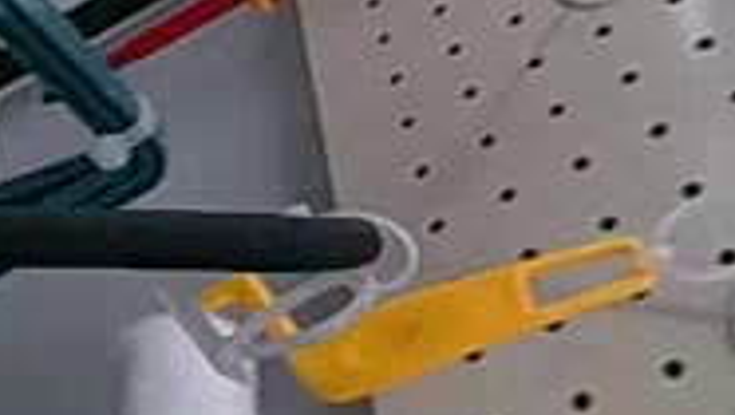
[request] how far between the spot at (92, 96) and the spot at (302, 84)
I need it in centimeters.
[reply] They're about 26 cm apart.
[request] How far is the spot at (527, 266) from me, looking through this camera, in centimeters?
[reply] 22 cm.
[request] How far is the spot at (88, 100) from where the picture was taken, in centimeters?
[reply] Depth: 20 cm.
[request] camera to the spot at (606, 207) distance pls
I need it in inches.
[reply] Approximately 12 in.
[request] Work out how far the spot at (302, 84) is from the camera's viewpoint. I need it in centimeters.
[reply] The spot at (302, 84) sits about 46 cm away.
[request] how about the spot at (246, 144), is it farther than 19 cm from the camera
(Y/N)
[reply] Y
